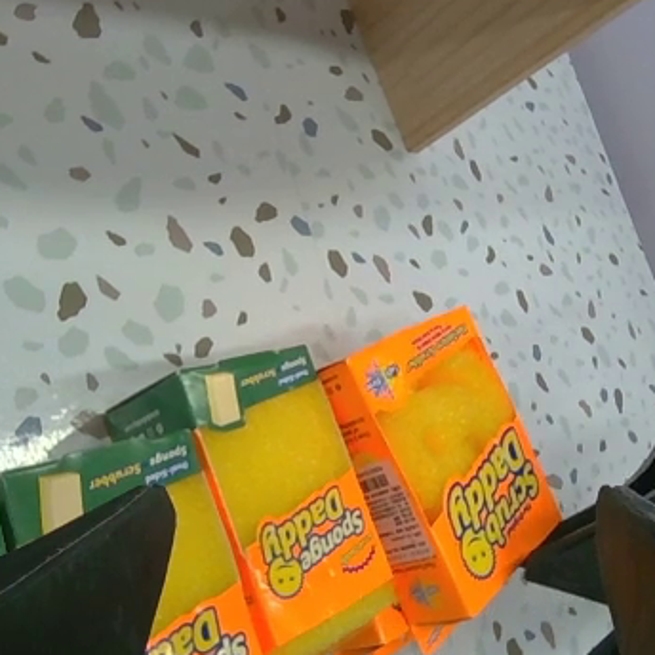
A person stands opposite the camera, facing it. Is 'reach left from the orange pack seen at <461, 505>' the right advice for getting the sponge pack seen at <315, 566>?

No.

If the orange pack seen at <461, 505> slides right in the image, does the sideways gap between it and the sponge pack seen at <315, 566> get smaller?

No.

